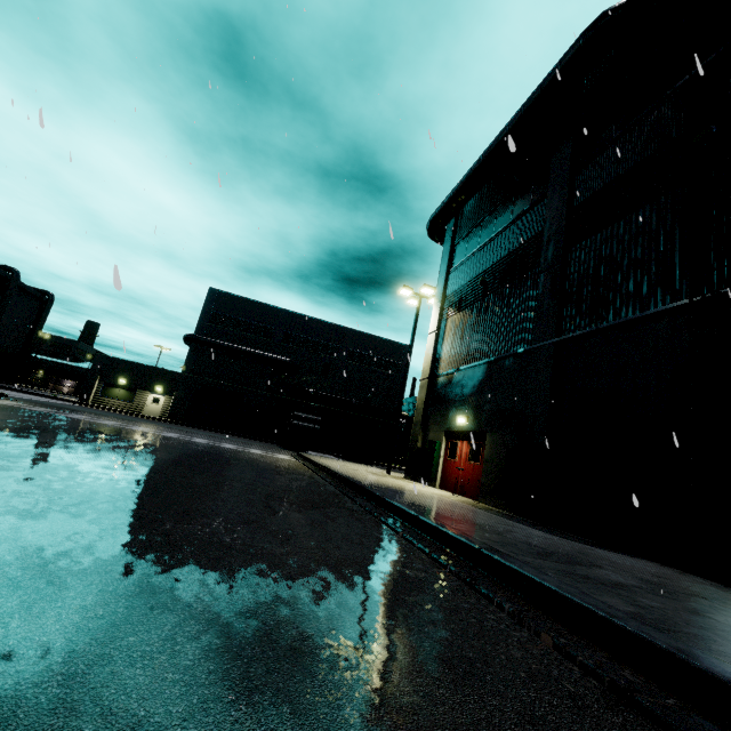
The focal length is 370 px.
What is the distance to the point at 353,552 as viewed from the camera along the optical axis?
4.11 meters

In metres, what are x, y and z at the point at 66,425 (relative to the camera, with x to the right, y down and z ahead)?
(-9.64, 1.94, 11.80)

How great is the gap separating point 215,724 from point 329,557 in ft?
7.93

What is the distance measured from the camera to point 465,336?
624 inches

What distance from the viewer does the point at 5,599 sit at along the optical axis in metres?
1.90

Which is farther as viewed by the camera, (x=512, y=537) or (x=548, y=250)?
(x=548, y=250)

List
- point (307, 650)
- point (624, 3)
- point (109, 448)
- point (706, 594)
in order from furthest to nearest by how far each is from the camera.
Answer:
point (624, 3), point (109, 448), point (706, 594), point (307, 650)

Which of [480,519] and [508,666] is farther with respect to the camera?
[480,519]

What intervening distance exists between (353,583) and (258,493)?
3.89 meters

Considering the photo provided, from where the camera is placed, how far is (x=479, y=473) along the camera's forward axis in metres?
12.6

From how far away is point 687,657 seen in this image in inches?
89.0

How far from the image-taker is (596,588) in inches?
143

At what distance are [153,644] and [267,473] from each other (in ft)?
28.4

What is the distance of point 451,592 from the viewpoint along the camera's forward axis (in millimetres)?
3457

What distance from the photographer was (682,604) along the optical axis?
12.2 ft

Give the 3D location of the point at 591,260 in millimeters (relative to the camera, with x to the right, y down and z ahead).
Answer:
(6235, -2888, 10102)

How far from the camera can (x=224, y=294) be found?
4128 centimetres

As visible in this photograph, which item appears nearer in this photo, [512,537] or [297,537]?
[297,537]

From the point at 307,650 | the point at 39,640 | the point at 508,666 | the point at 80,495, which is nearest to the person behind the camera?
the point at 39,640

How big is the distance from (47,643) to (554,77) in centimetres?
1638

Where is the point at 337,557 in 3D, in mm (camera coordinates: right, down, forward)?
(-289, 1990, 3779)

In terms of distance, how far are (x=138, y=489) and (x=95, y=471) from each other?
1205mm

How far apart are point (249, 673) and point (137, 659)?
1.65ft
